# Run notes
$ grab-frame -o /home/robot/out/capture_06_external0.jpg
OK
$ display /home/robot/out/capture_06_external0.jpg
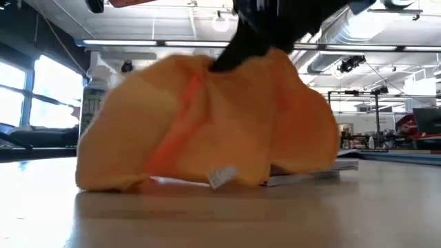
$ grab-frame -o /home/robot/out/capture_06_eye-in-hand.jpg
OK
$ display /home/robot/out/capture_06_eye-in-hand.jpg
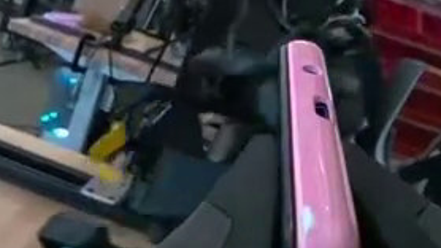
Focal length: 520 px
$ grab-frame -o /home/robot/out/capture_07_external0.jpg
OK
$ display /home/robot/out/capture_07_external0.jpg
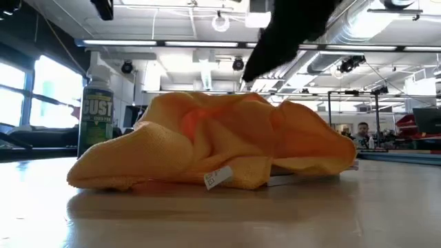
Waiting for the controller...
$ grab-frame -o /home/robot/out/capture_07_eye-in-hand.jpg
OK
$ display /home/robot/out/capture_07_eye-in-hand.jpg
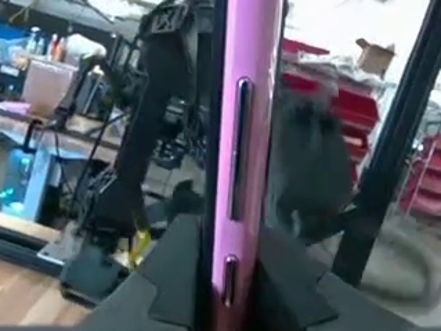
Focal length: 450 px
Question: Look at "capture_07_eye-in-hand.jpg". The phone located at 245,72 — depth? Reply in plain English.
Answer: The image puts the phone located at 245,72 at a depth of 0.07 m.

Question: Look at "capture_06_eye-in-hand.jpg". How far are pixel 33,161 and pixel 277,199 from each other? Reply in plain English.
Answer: distance from pixel 33,161 to pixel 277,199 is roughly 0.75 m

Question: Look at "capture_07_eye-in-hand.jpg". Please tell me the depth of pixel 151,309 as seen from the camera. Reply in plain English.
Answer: The depth at pixel 151,309 is 0.06 m.

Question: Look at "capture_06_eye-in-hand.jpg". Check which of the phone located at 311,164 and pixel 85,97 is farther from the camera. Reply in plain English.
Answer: Measured from the camera, the farther of the phone located at 311,164 and pixel 85,97 is pixel 85,97.

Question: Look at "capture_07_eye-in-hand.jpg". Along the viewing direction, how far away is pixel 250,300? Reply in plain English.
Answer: The camera sees pixel 250,300 at a depth of 0.08 m.

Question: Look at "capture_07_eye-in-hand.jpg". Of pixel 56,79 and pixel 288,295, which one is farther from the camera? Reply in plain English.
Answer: Of pixel 288,295 and pixel 56,79, the more remote from the camera is pixel 56,79.

